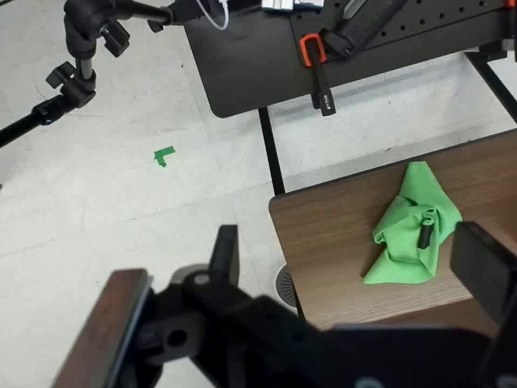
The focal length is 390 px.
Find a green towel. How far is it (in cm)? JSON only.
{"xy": [403, 245], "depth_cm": 66.5}
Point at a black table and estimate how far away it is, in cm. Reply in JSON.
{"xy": [253, 69], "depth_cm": 60.9}
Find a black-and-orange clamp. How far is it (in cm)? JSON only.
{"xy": [322, 88], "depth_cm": 60.2}
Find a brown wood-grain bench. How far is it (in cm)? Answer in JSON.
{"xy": [323, 237], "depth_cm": 69.4}
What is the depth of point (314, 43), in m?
0.582
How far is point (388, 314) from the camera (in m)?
0.749
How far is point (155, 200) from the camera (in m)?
1.437
